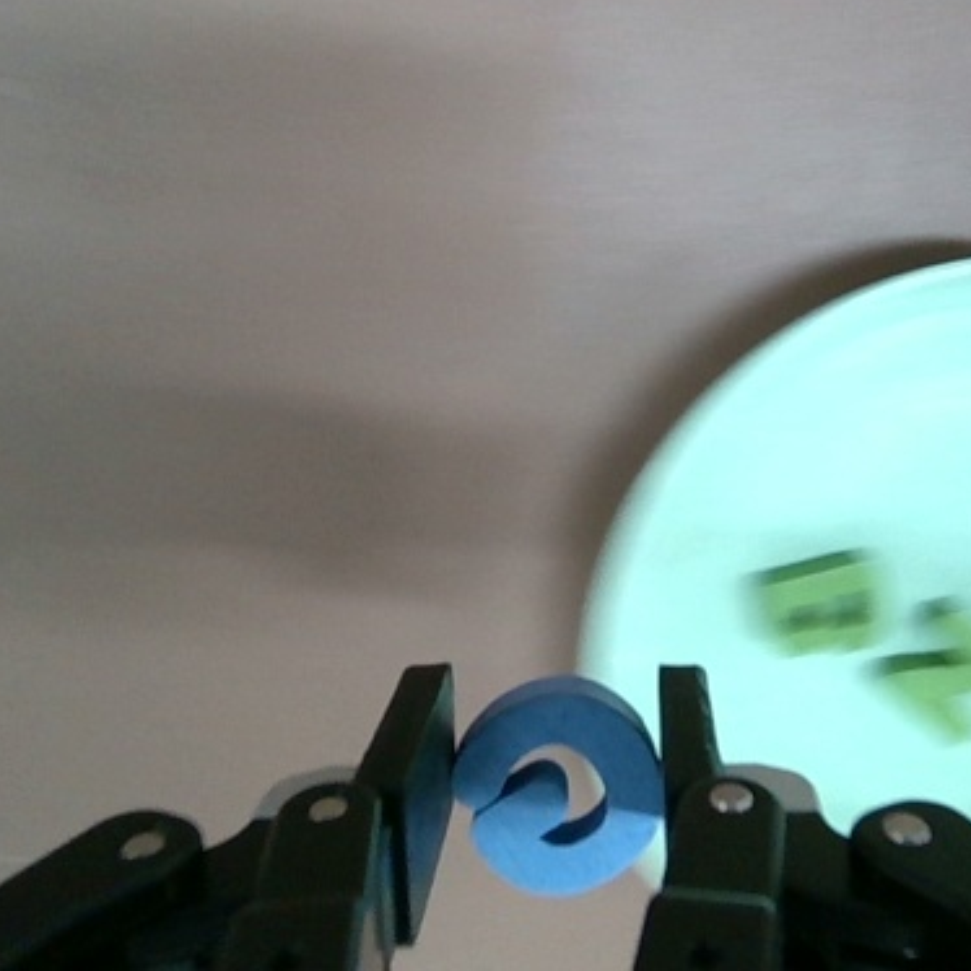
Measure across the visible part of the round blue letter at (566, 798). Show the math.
Physical size ≈ 3.1 cm
Opposite edges: (519, 689), (604, 884)
Apparent size = √((604 - 519)² + (884 - 689)²) = 213 px
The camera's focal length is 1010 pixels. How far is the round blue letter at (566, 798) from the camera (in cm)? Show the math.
Depth = focal length · physical size / apparent size = 1010 · 3.1 / 213 = 14.7 cm
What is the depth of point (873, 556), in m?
0.26
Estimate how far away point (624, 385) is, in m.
0.25
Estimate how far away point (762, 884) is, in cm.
9.9
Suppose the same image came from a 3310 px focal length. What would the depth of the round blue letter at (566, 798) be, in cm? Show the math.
Depth = focal length · physical size / apparent size = 3310 · 3.1 / 213 = 48.2 cm
